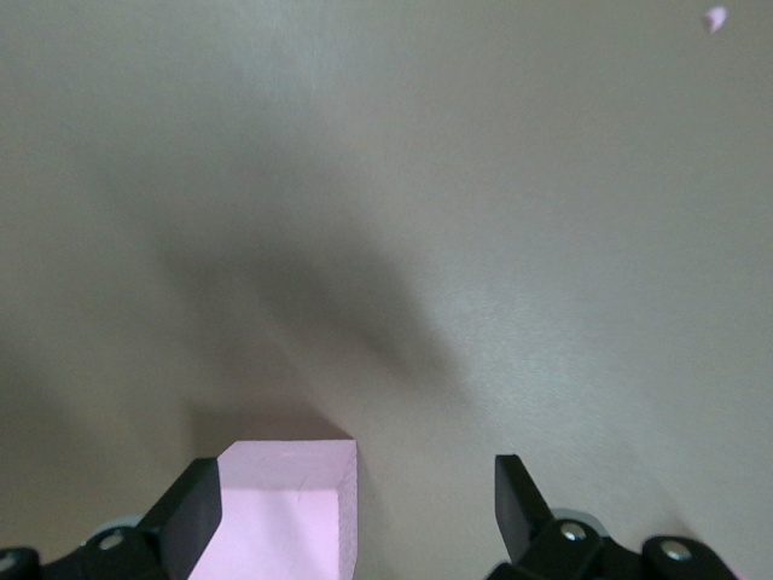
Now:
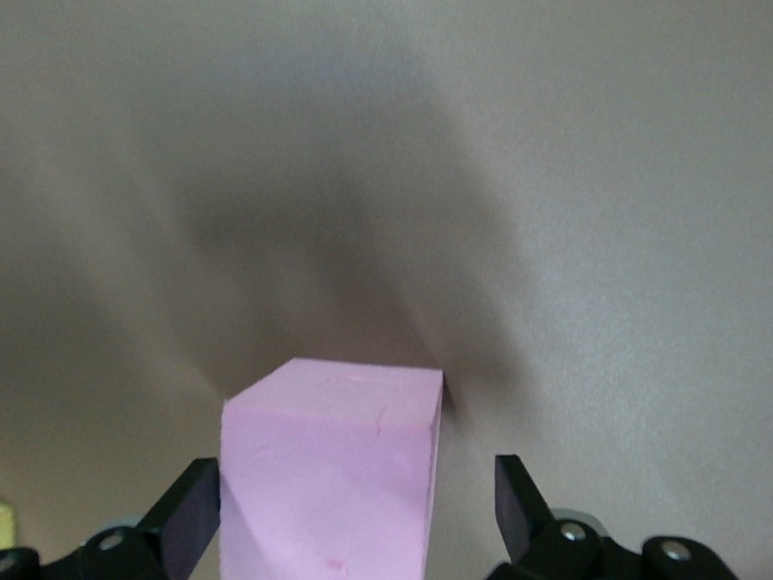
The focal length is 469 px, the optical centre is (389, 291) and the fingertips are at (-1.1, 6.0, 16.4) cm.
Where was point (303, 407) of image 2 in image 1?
[243, 485]
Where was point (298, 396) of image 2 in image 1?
[240, 476]
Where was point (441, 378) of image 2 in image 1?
[354, 447]
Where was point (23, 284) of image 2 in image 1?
out of view
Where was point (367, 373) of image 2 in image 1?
[295, 449]
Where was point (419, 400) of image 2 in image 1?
[333, 468]
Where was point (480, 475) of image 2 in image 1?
[393, 521]
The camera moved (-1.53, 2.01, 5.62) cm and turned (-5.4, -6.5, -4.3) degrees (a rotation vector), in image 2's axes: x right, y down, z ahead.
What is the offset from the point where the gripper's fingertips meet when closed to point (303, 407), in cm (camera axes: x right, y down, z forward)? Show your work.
Match in image 1: (243, 485)
Lens distortion: small
Corrected for the turn = (243, 485) rotated by (5.4, 6.5, 4.3) degrees = (292, 422)
Parallax in y = 422 - 407 = 15 px
Pixels from centre = 422 - 291 = 131 px
Depth = (focal length · move down - pixels from centre · move ahead) / parallax = (469 · 2.01 - 131 · 5.62) / 15 = (942.69 - 736.22) / 15 = 206.47 / 15 = 13.8 cm
Right of the camera = (x - centre x) · depth / focal length = (303 - 389) · 13.8 / 469 = -2.5 cm
Down from the camera = (y - centre y) · depth / focal length = (407 - 291) · 13.8 / 469 = 3.4 cm
Offset = (right, down, depth) - fingertips = (-2.5, 3.4, 13.8) - (-1.1, 6.0, 16.4) = (-1.4, -2.6, -2.6) cm
Is that point where the fingertips would close? no
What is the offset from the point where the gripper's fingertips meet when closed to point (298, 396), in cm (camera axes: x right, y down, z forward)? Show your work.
Match in image 1: (240, 476)
Lens distortion: small
Corrected for the turn = (240, 476) rotated by (5.4, 6.5, 4.3) degrees = (289, 413)
Parallax in y = 413 - 396 = 17 px
Pixels from centre = 413 - 291 = 122 px
Depth = (focal length · move down - pixels from centre · move ahead) / parallax = (469 · 2.01 - 122 · 5.62) / 17 = (942.69 - 685.64) / 17 = 257.05 / 17 = 15.1 cm
Right of the camera = (x - centre x) · depth / focal length = (298 - 389) · 15.1 / 469 = -2.9 cm
Down from the camera = (y - centre y) · depth / focal length = (396 - 291) · 15.1 / 469 = 3.4 cm
Offset = (right, down, depth) - fingertips = (-2.9, 3.4, 15.1) - (-1.1, 6.0, 16.4) = (-1.8, -2.6, -1.3) cm
Is that point where the fingertips would close? no
